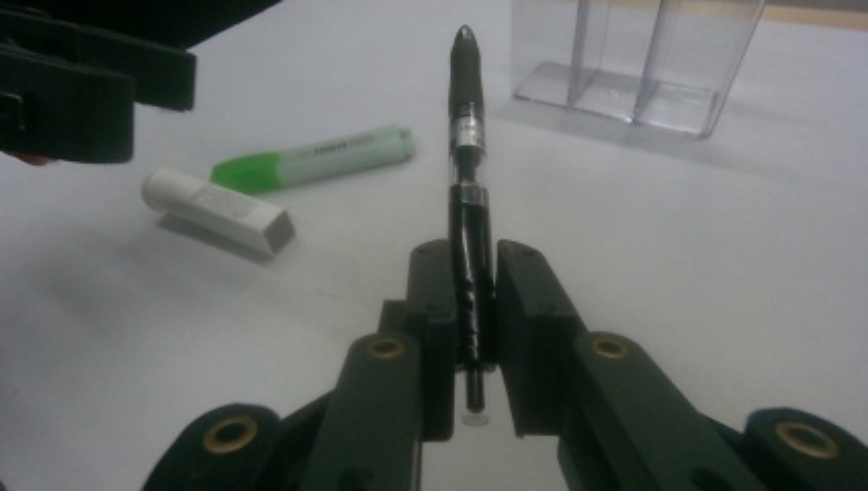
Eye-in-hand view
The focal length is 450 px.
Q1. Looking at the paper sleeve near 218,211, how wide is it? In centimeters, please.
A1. I'd estimate 2.2 cm.

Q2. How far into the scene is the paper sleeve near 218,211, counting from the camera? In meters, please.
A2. Roughly 0.225 m.

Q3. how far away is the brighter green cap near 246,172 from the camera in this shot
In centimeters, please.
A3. Roughly 25.8 cm.

